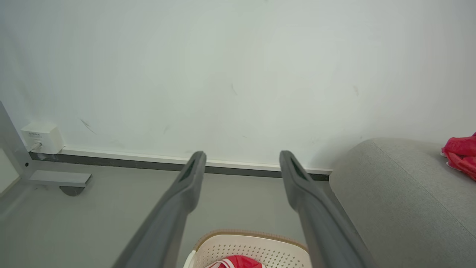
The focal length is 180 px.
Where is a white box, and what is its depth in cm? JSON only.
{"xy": [41, 137], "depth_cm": 55.8}
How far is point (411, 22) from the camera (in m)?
0.51
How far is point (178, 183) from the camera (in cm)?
8.4
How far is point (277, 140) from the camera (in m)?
0.71
